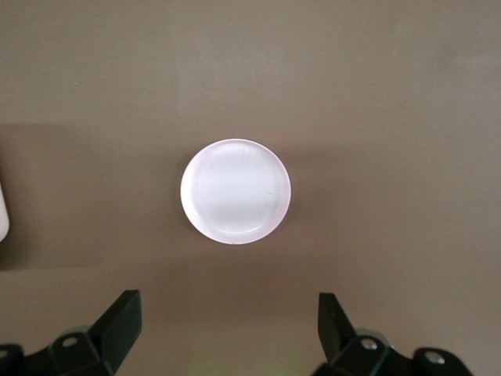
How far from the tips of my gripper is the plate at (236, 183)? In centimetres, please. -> 36.9 centimetres
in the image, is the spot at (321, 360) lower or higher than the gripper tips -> lower
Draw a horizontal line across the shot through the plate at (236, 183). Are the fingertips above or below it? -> below
